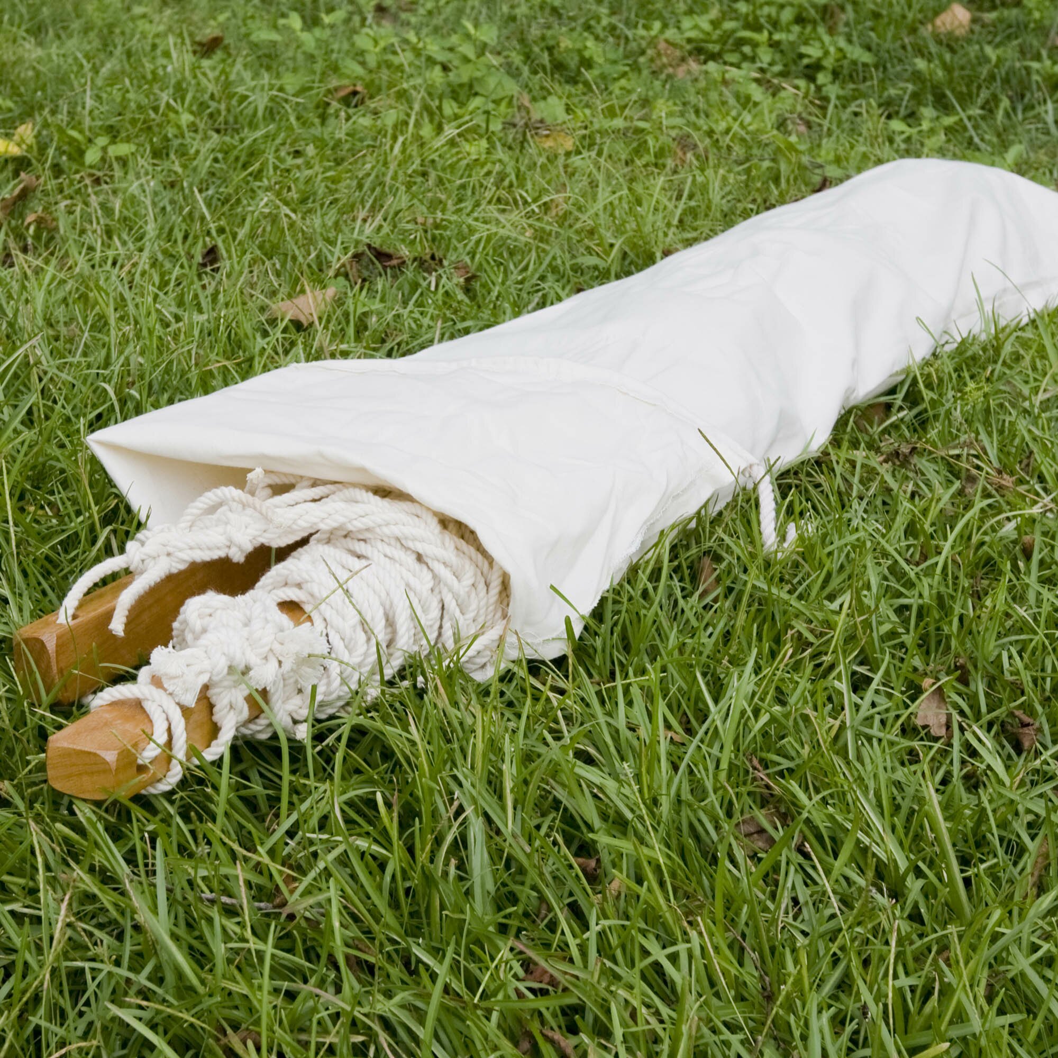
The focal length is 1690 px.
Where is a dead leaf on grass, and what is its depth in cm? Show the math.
Pixel: (303, 307)
Opposite edges: (270, 317), (336, 295)
Size in pixels = sqrt((336 - 270)^2 + (317 - 295)^2) = 70 px
Physical size: about 5.6 cm
Distance = focal length * physical size / size in pixels = 1690 * 5.6 / 70 = 135.2 cm
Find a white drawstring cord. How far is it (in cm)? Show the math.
Pixel: (767, 507)
Opposite edges: (752, 463), (780, 548)
Size in pixels = sqrt((780 - 752)^2 + (548 - 463)^2) = 89 px
Physical size: about 5.7 cm
Distance = focal length * physical size / size in pixels = 1690 * 5.7 / 89 = 108.2 cm
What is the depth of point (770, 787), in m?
0.92
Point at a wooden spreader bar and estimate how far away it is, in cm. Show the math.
Pixel: (110, 658)
Opposite edges: (48, 781), (292, 544)
Size in pixels = sqrt((292 - 48)^2 + (781 - 544)^2) = 340 px
Physical size: about 18.3 cm
Distance = focal length * physical size / size in pixels = 1690 * 18.3 / 340 = 91.0 cm
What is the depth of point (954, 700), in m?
0.97
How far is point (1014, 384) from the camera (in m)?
1.27
